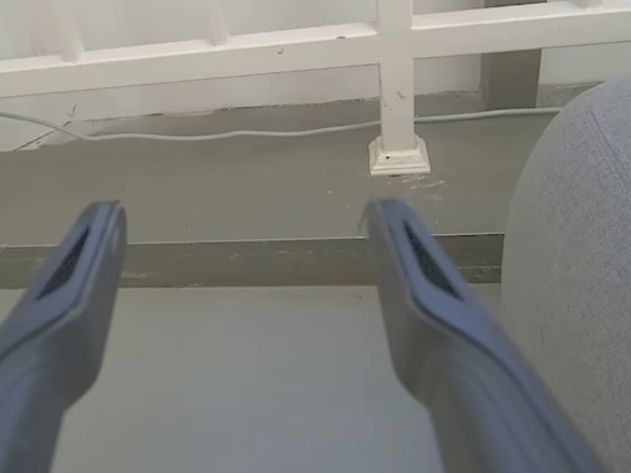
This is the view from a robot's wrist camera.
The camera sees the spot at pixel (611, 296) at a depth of 0.318 m.
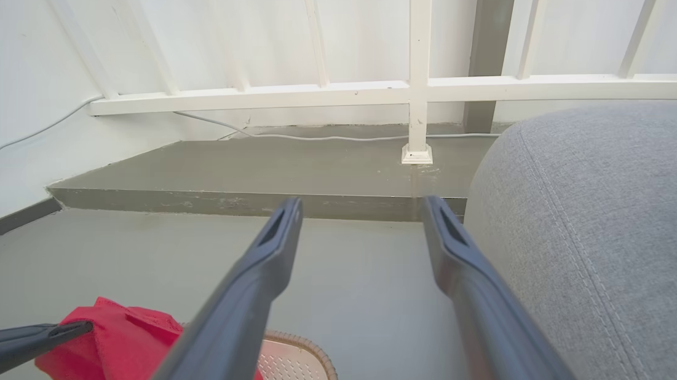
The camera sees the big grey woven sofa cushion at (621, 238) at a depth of 0.180 m.
